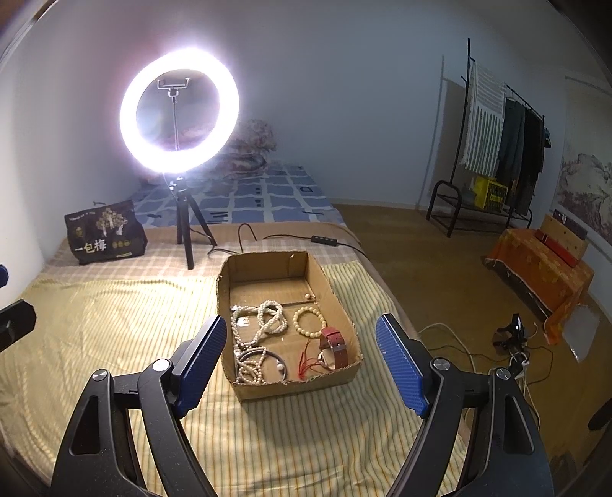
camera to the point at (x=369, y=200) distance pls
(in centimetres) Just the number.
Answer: 192.6
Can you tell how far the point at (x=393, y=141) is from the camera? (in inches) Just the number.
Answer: 65.5
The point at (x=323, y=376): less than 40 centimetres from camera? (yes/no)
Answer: yes
